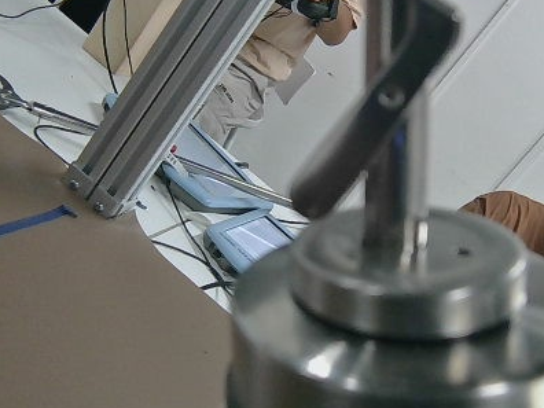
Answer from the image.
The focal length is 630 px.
distance from camera to the spot at pixel (x=7, y=278)? Tell me briefly. From the lens, the spot at pixel (x=7, y=278) is about 495 mm away.
distance from camera to the spot at pixel (x=508, y=51)? Tell me briefly. From the lens, the spot at pixel (x=508, y=51) is about 2291 mm away.
distance from camera to the spot at pixel (x=107, y=377)? Tell me briefly. From the lens, the spot at pixel (x=107, y=377) is about 476 mm away.
distance from camera to the spot at pixel (x=165, y=120)? Tell me briefly. From the lens, the spot at pixel (x=165, y=120) is about 595 mm away.
distance from camera to the spot at pixel (x=58, y=202)? Tell me briefly. From the lens, the spot at pixel (x=58, y=202) is about 610 mm away.
distance from camera to the spot at pixel (x=257, y=17)? Tell me briefly. From the lens, the spot at pixel (x=257, y=17) is about 563 mm away.
Please tell me the depth of the spot at pixel (x=131, y=32) as seen from the camera. Tell me briefly. The spot at pixel (x=131, y=32) has a depth from the camera of 1287 mm.
